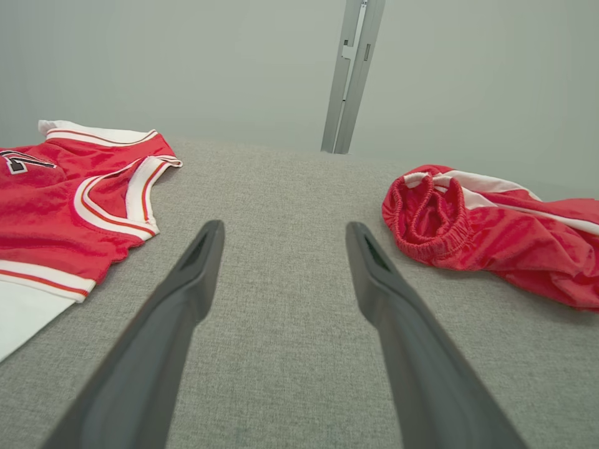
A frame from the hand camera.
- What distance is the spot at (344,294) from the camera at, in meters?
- I'd estimate 0.237 m.
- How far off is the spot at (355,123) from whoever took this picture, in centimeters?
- Around 77.2 cm.
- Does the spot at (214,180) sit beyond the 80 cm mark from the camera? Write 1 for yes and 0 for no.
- 0
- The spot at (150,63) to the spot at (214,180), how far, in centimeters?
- 52.8 cm or so.
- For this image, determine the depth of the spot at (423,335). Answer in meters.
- 0.068 m or so.
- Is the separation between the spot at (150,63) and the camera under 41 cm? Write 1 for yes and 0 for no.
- 0
